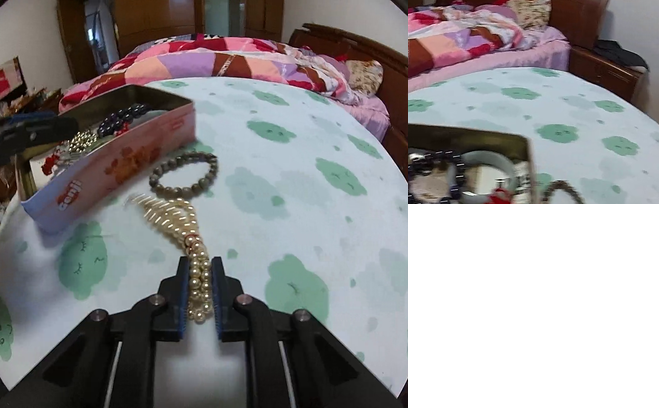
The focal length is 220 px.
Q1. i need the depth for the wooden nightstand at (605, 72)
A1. Maybe 143.7 cm.

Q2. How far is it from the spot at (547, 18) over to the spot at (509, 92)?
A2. Roughly 138.5 cm.

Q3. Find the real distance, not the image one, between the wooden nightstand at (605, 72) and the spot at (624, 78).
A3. Estimated: 14.0 cm.

